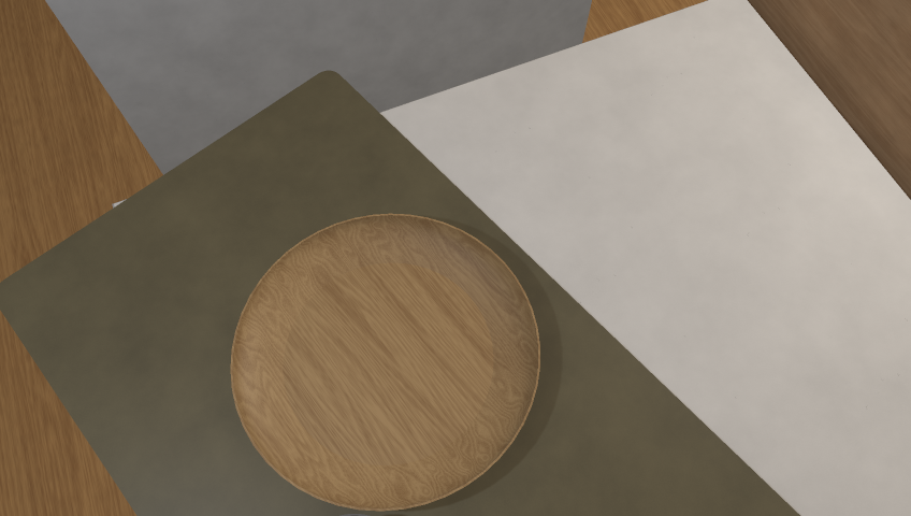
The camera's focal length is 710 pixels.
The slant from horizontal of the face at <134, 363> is 0 degrees.
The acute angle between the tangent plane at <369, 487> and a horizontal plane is 27 degrees.
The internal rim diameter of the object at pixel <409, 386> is 0.24 metres.
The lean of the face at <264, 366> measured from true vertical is 66 degrees.
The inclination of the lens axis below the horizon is 64 degrees.
